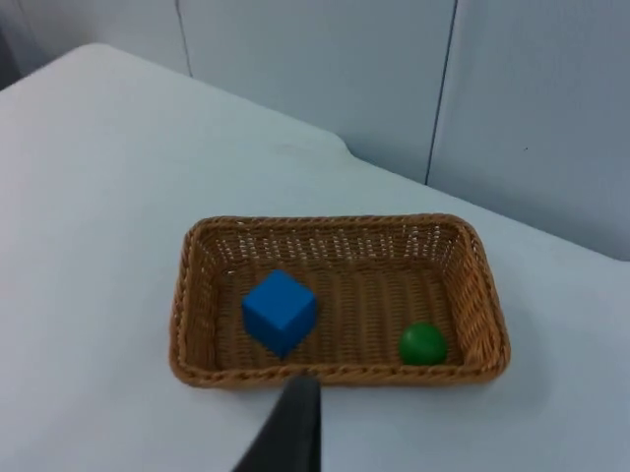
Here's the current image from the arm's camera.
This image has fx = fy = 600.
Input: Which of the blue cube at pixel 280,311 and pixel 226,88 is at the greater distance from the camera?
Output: Probably pixel 226,88.
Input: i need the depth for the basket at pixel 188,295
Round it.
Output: The camera is 56cm from the basket at pixel 188,295.
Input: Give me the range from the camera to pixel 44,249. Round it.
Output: Depth: 68cm.
